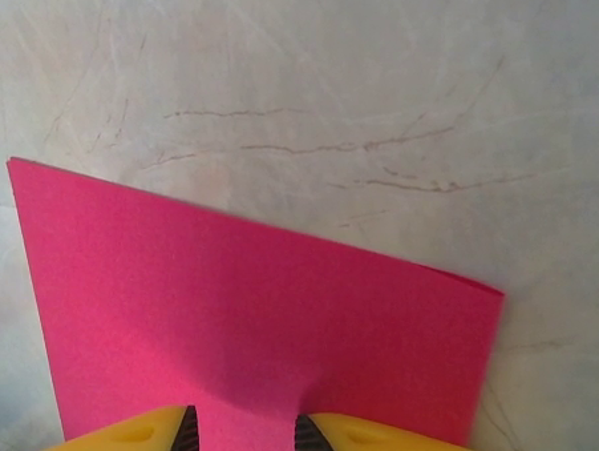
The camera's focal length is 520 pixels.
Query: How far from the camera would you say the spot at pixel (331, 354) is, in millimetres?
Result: Around 81 mm.
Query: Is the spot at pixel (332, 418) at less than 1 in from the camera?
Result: no
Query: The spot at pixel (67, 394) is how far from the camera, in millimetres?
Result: Looks like 126 mm.
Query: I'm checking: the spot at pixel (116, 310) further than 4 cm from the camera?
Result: yes
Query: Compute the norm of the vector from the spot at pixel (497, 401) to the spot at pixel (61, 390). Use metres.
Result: Around 0.104 m, point to point.
